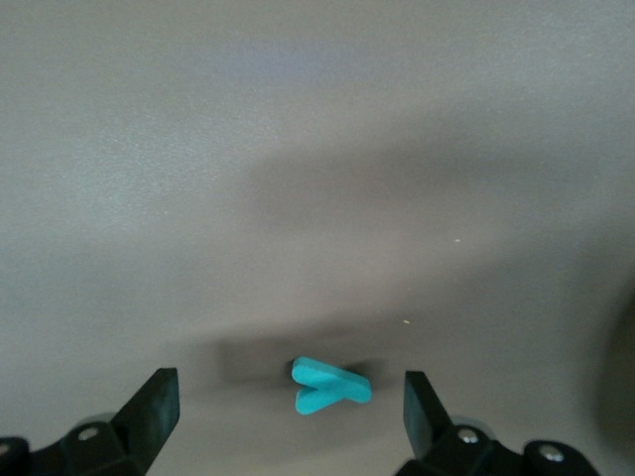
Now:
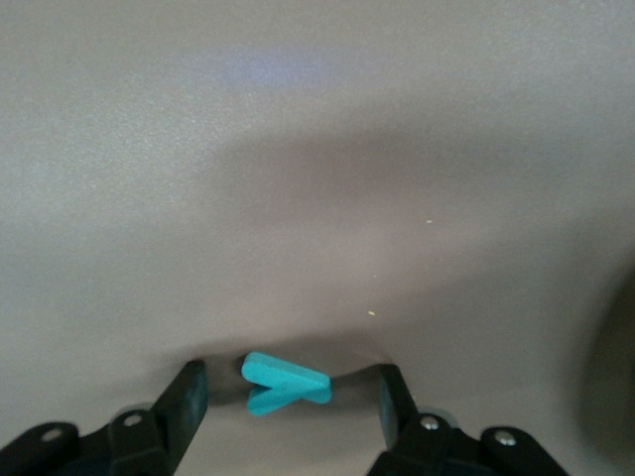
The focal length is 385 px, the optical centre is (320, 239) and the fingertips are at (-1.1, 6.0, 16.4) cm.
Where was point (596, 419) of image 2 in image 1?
[613, 414]
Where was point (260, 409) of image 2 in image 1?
[308, 408]
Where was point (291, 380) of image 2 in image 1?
[335, 382]
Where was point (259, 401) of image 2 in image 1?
[307, 401]
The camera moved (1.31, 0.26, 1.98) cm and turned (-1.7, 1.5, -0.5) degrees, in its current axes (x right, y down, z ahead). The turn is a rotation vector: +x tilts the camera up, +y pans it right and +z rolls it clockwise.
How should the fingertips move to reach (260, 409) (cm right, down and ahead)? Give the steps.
Same point in image 1: (308, 408)
Lens distortion: small
With the camera's turn undone = (308, 408) rotated by (1.7, -1.5, 0.5) degrees = (297, 395)
Shift in x = 297 - 260 = 37 px
Pixels from centre = 297 - 320 = -23 px
Depth = (focal length · move right - pixels from centre · move ahead) / shift = (385 · 1.31 - (-23) · 1.98) / 37 = (504.35 - (-45.54)) / 37 = 549.89 / 37 = 14.9 cm
Right of the camera = (x - centre x) · depth / focal length = (260 - 320) · 14.9 / 385 = -2.3 cm
Down from the camera = (y - centre y) · depth / focal length = (409 - 239) · 14.9 / 385 = 6.6 cm
From the fingertips = (right, down, depth) - fingertips = (-2.3, 6.6, 14.9) - (-1.1, 6.0, 16.4) = (-1.2, 0.6, -1.5) cm
Between the fingers? yes
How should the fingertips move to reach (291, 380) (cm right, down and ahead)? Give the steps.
Same point in image 1: (335, 382)
Lens distortion: small
With the camera's turn undone = (335, 382) rotated by (1.7, -1.5, 0.5) degrees = (324, 369)
Shift in x = 324 - 291 = 33 px
Pixels from centre = 324 - 320 = 4 px
Depth = (focal length · move right - pixels from centre · move ahead) / shift = (385 · 1.31 - 4 · 1.98) / 33 = (504.35 - 7.92) / 33 = 496.43 / 33 = 15.0 cm
Right of the camera = (x - centre x) · depth / focal length = (291 - 320) · 15.0 / 385 = -1.1 cm
Down from the camera = (y - centre y) · depth / focal length = (380 - 239) · 15.0 / 385 = 5.5 cm
From the fingertips = (right, down, depth) - fingertips = (-1.1, 5.5, 15.0) - (-1.1, 6.0, 16.4) = (0.0, -0.5, -1.4) cm
Between the fingers? yes
